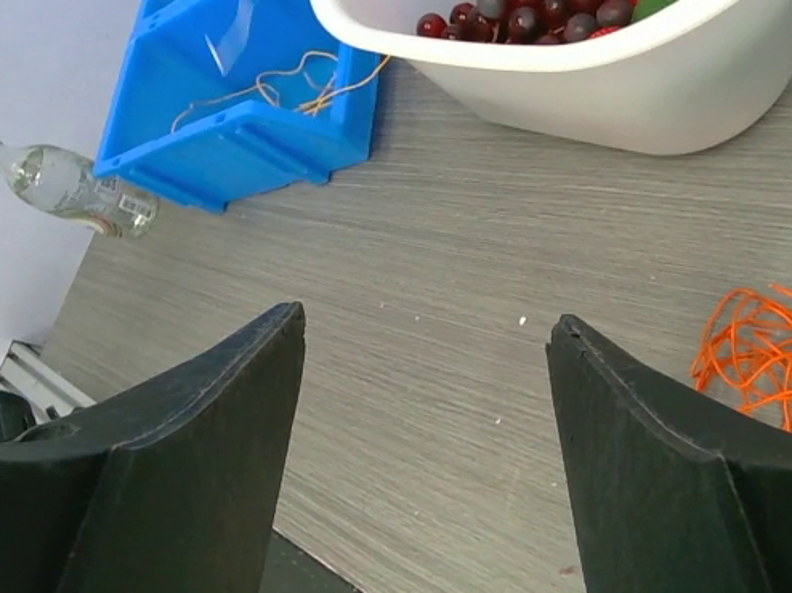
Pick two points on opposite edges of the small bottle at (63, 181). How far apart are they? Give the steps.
Actual size ≈ 6.3 cm
Opposite edges: (48, 213), (77, 154)
Size in pixels = sqrt((77 - 48)^2 + (213 - 154)^2) = 66 px
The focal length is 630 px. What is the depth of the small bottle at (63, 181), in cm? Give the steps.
Depth = focal length * actual size / size in pixels = 630 * 6.3 / 66 = 60.1 cm
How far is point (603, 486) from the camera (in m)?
0.103
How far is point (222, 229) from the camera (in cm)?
59.3
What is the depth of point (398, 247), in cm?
46.2
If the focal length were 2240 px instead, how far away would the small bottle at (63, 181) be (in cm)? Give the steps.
Depth = focal length * actual size / size in pixels = 2240 * 6.3 / 66 = 213.8 cm
